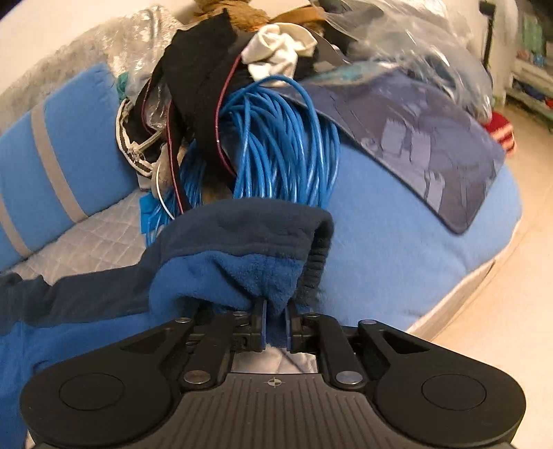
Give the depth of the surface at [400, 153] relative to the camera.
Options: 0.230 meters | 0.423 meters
0.230 meters
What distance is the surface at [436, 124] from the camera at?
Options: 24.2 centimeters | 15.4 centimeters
24.2 centimeters
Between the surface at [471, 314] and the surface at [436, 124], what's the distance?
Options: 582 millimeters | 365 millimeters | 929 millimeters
582 millimeters
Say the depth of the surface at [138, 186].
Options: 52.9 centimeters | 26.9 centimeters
52.9 centimeters
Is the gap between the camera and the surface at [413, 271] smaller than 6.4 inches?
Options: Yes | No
No
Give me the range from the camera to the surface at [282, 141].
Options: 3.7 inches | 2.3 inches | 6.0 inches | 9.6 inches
9.6 inches
